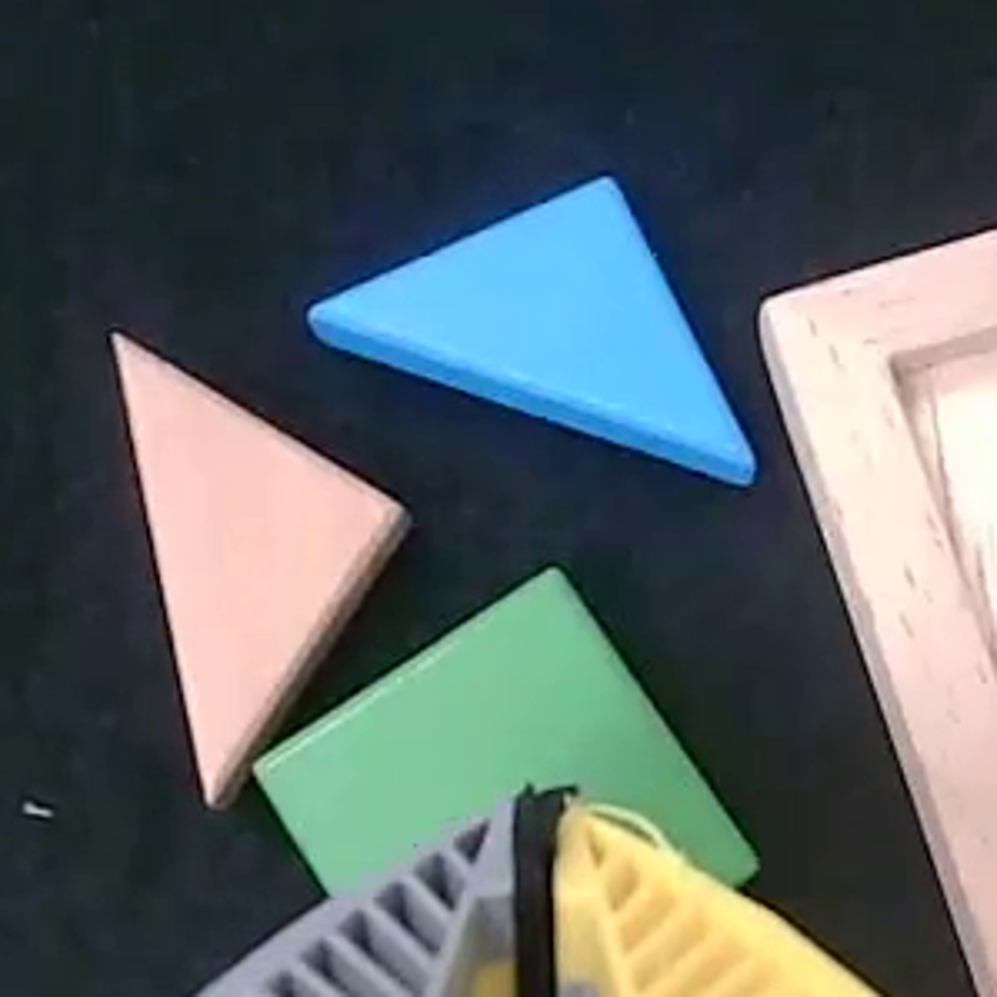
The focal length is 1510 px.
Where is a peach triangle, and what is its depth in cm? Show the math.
Location: (238, 545)
Edge pixels: (156, 572), (405, 521)
Span in pixels = sqrt((405 - 156)^2 + (572 - 521)^2) = 254 px
Physical span: about 2.5 cm
Depth = focal length * physical span / span in pixels = 1510 * 2.5 / 254 = 14.9 cm
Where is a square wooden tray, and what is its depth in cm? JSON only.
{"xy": [871, 381], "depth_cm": 15.0}
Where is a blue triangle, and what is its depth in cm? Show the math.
Location: (538, 331)
Edge pixels: (526, 411), (607, 178)
Span in pixels = sqrt((607 - 526)^2 + (411 - 178)^2) = 247 px
Physical span: about 2.5 cm
Depth = focal length * physical span / span in pixels = 1510 * 2.5 / 247 = 15.3 cm
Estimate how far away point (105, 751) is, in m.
0.15
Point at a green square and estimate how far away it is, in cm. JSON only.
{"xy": [491, 741], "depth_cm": 14.3}
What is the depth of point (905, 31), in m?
0.16
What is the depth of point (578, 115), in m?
0.16
